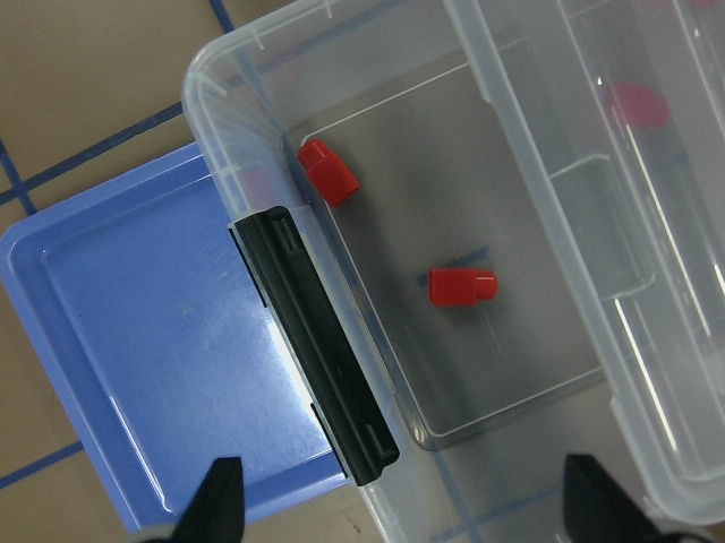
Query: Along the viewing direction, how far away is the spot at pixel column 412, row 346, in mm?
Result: about 492 mm
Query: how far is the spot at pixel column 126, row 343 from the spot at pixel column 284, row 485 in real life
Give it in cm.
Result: about 20.1 cm
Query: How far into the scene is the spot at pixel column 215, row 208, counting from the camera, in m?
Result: about 0.483 m
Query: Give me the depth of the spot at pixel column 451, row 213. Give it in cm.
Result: about 47.9 cm
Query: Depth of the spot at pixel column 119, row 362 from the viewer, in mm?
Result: about 496 mm
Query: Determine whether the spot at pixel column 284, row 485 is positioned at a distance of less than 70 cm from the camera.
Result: yes
